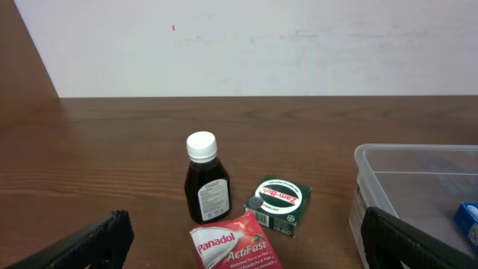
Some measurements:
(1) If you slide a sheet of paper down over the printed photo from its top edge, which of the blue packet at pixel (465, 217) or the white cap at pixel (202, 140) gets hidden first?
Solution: The white cap
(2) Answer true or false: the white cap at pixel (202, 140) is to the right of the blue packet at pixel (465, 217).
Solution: False
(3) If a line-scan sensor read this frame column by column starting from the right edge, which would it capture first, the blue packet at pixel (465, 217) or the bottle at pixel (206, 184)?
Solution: The blue packet
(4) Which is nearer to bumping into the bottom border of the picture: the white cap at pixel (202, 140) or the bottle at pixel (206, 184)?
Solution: The bottle
